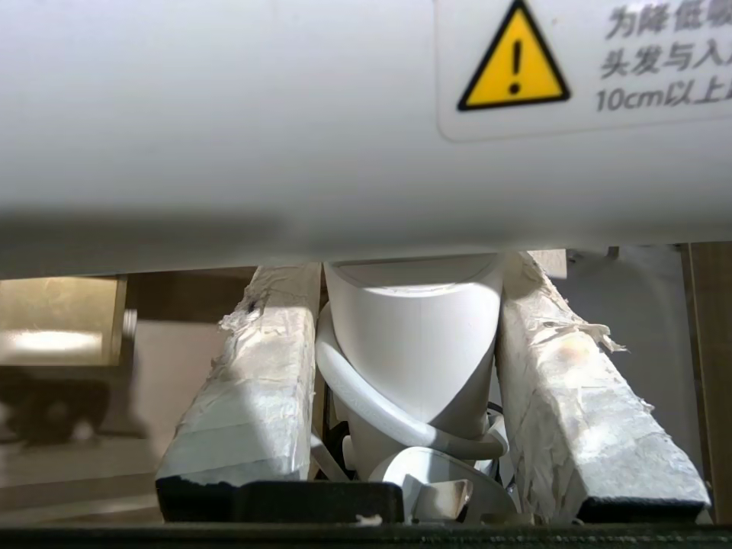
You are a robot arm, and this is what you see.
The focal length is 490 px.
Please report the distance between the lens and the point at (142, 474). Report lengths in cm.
75.9 cm
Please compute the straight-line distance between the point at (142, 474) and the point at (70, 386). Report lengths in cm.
17.5 cm
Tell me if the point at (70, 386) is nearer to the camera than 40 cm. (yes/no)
no
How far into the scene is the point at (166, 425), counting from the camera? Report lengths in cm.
79.5 cm
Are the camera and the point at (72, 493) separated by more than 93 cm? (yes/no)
no
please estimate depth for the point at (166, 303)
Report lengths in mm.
825 mm
